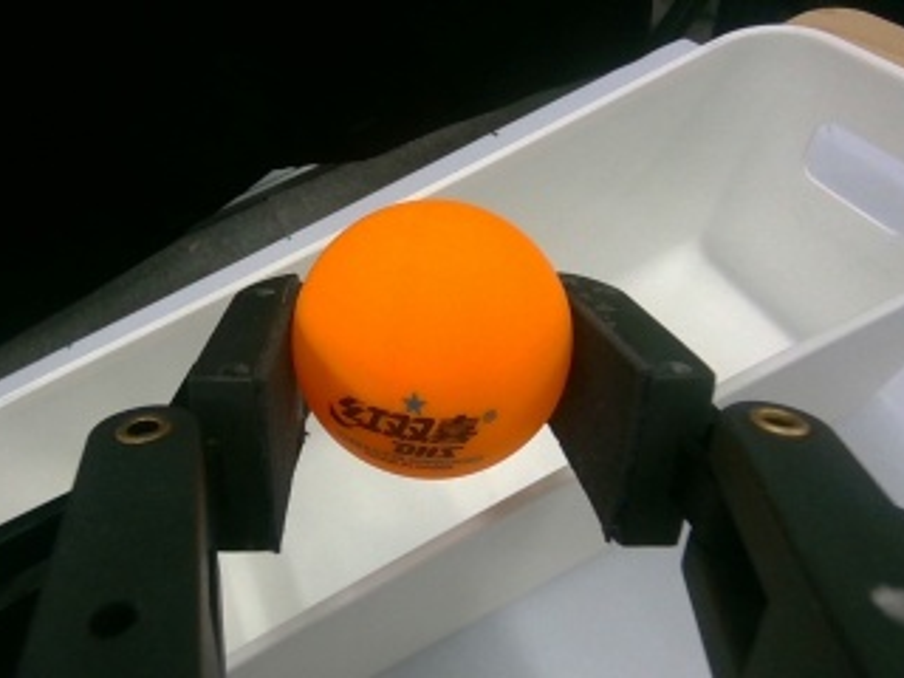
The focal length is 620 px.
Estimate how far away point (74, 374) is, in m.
0.179
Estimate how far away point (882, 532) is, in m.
0.056
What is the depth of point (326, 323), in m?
0.089
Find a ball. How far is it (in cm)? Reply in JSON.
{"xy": [433, 323], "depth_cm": 8.5}
